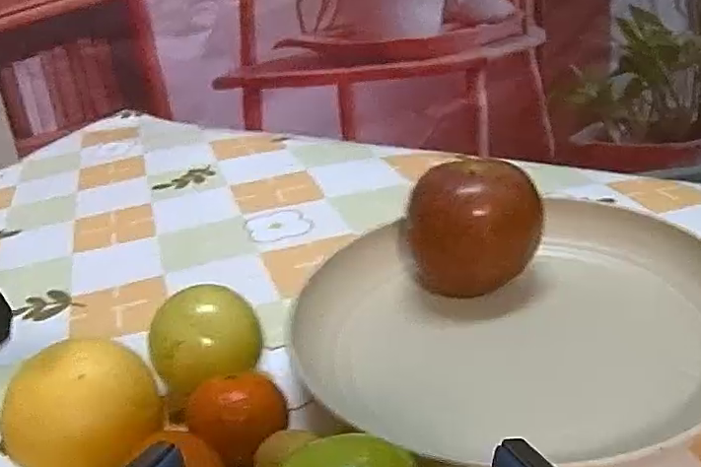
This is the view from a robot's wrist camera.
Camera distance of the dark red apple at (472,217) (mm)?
About 311mm.
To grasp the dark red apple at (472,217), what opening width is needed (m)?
I'd say 0.062m.
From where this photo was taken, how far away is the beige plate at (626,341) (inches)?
About 11.4in from the camera.
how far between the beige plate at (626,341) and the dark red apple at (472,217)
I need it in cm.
Roughly 8.4cm.
